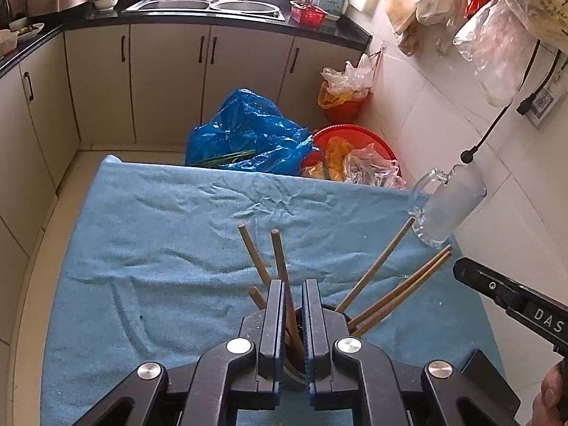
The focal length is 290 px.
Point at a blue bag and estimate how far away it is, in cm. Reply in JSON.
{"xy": [250, 137], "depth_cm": 80.2}
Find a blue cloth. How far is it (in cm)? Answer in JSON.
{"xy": [158, 272], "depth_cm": 35.6}
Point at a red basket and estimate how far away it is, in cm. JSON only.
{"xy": [358, 137], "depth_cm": 94.0}
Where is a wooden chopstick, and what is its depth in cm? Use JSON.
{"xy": [380, 261], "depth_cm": 26.3}
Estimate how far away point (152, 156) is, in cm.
143.0
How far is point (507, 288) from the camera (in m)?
0.14
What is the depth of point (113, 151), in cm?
139.6
